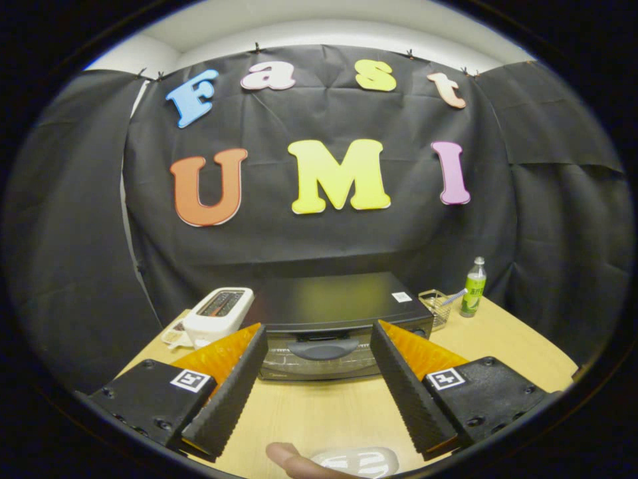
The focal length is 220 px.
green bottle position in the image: (474, 289)
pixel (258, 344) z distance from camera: 118 millimetres
